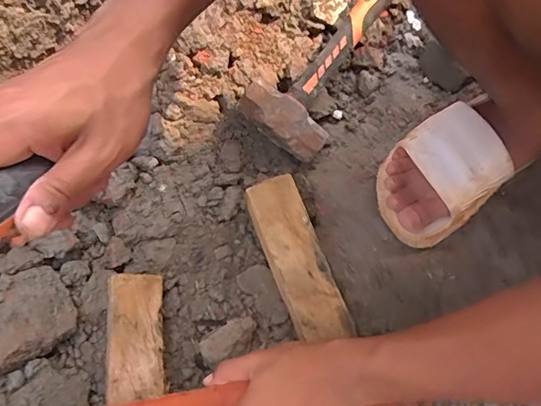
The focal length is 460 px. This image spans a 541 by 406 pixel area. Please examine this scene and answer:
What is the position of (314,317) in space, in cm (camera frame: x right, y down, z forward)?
(4.5, 11.9, 47.4)

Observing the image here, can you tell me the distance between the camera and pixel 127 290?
0.49 meters

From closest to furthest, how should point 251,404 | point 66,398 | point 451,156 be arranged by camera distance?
1. point 251,404
2. point 66,398
3. point 451,156

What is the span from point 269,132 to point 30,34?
265 millimetres

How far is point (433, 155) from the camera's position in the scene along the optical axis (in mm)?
531

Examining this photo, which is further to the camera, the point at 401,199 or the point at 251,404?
the point at 401,199

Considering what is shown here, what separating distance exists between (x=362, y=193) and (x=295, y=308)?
172mm

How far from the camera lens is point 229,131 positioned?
580 millimetres

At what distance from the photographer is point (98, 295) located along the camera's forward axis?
1.711 feet

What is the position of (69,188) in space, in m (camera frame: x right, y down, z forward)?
(-0.102, -0.007, 0.232)

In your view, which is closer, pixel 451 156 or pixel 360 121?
pixel 451 156

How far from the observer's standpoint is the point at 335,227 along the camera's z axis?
1.815 feet

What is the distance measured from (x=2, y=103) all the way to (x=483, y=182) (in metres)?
0.46

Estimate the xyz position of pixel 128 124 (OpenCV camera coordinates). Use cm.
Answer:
(-7.7, -4.3, 25.2)

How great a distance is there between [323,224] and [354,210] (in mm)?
42

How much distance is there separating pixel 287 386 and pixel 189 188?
272mm

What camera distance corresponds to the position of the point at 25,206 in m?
0.22

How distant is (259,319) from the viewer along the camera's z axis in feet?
1.76

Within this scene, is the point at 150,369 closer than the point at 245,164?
Yes

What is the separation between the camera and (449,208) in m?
0.51

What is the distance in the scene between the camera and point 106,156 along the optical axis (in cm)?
24.2

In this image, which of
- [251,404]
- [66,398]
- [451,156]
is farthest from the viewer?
[451,156]
